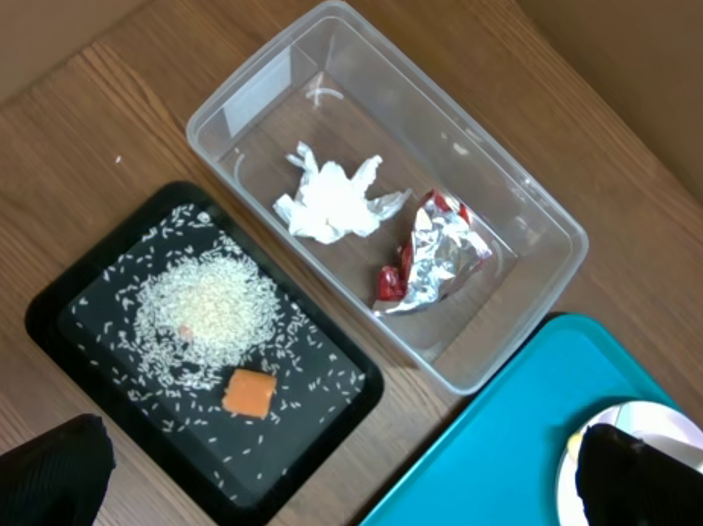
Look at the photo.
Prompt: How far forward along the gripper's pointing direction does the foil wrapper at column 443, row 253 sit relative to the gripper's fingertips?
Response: 33.7 cm or so.

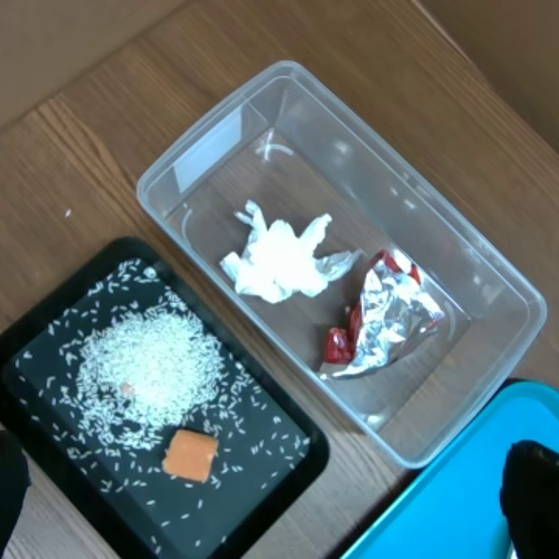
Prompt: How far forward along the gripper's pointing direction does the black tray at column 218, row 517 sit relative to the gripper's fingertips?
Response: 23.7 cm or so.

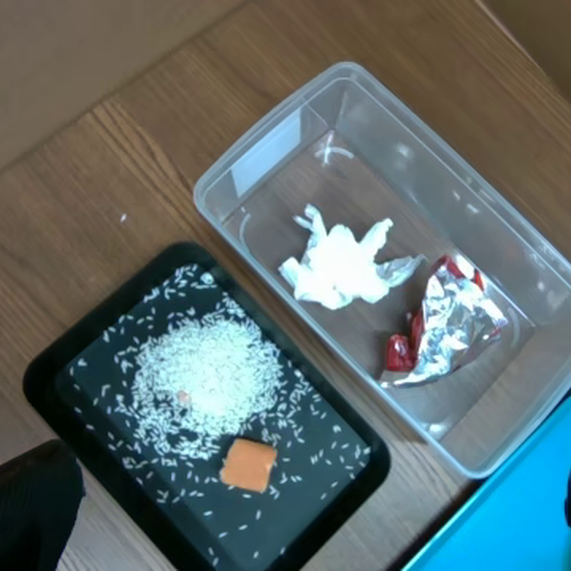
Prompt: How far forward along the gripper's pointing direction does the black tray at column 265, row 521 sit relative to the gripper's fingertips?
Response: 24.0 cm or so.

